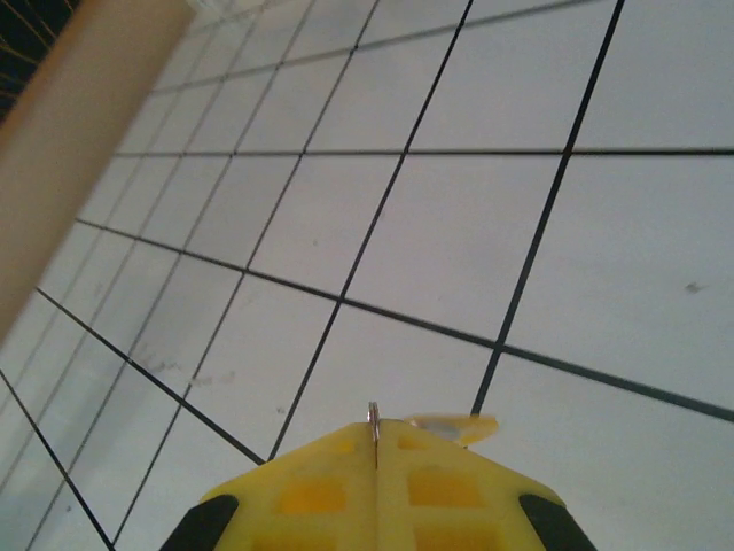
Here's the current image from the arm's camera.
distance camera to the spot at x=247, y=233 - 34.9 cm
3D dist the spot at x=36, y=418 to the spot at x=423, y=341 - 41.7 cm
the spot at x=180, y=264 minus the spot at x=526, y=410 depth - 20.7 cm
farther of the spot at x=36, y=418 and the spot at x=423, y=341 - the spot at x=36, y=418
3D dist the spot at x=564, y=460 to the spot at x=630, y=117 - 15.4 cm
depth at the spot at x=630, y=117 - 20.6 cm
